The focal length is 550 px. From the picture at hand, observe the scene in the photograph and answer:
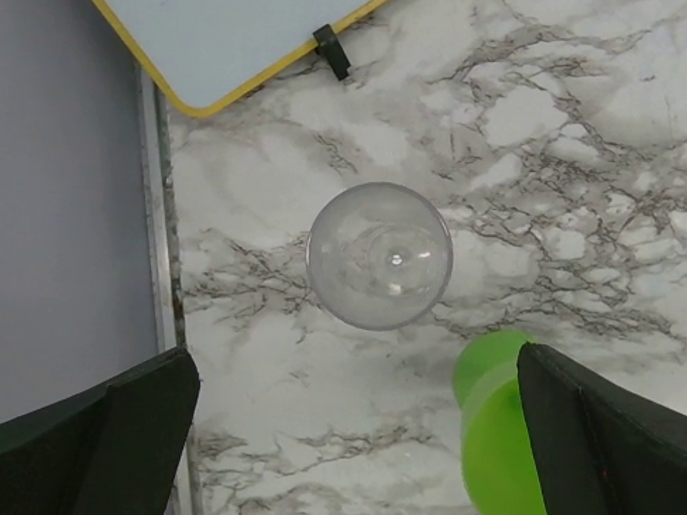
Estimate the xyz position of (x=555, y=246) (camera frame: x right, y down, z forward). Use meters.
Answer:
(0.152, -0.008, 0.388)

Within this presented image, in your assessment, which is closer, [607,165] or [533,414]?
[533,414]

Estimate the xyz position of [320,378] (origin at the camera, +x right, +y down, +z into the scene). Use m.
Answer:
(-0.017, 0.091, 0.414)

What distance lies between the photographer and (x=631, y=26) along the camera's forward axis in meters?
0.383

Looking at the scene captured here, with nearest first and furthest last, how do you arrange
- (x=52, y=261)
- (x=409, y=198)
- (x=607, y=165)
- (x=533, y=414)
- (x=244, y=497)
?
(x=533, y=414)
(x=409, y=198)
(x=52, y=261)
(x=607, y=165)
(x=244, y=497)

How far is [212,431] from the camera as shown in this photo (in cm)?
42.7

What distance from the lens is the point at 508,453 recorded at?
23.3 cm

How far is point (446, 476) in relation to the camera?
0.397m

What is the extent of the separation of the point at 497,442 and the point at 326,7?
0.980 feet

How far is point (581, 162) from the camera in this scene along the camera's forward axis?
1.267 ft

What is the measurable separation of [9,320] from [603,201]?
383 millimetres

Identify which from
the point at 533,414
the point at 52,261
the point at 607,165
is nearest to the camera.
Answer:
the point at 533,414

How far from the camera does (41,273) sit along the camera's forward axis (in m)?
0.345

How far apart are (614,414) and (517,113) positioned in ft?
1.116

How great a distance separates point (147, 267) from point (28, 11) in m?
0.190

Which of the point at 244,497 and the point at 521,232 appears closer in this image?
the point at 521,232

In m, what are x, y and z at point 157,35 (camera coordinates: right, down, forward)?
(-0.120, -0.143, 0.375)

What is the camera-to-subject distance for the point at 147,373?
0.400 ft

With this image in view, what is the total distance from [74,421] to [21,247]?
278 millimetres

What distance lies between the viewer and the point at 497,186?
396mm

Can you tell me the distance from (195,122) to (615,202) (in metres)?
0.315

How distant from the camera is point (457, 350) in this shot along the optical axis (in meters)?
0.398

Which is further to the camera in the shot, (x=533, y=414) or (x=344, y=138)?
(x=344, y=138)
